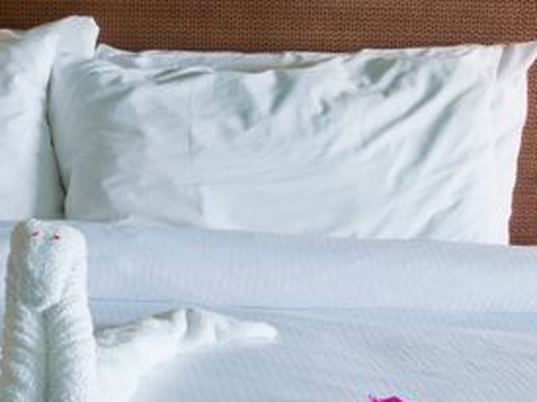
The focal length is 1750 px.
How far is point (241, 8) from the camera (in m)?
3.12
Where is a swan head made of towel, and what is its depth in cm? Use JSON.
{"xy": [45, 260], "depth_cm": 178.9}
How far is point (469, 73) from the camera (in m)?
2.90
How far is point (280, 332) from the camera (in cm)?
235.6
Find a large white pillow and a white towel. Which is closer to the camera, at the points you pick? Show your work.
Large white pillow: at (286, 143), depth ≈ 278.9 cm
White towel: at (43, 373), depth ≈ 178.8 cm
Compare the depths: 178.8 < 278.9
Answer: white towel
